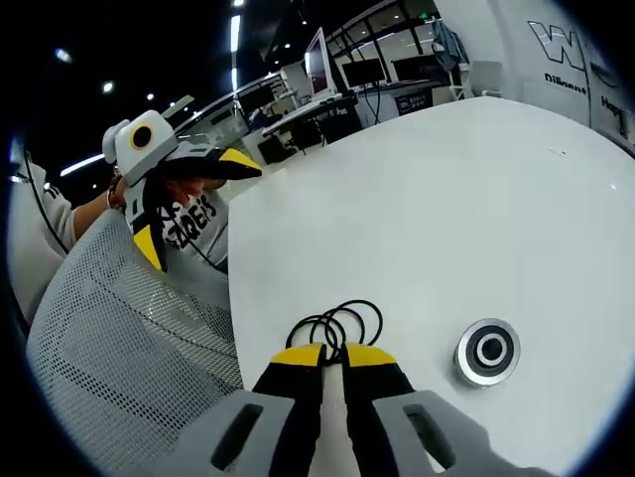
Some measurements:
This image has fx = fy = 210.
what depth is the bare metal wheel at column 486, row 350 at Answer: 0.079m
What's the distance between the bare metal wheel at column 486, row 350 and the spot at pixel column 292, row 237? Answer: 0.233m
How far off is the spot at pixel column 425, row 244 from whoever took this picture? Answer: 0.173m
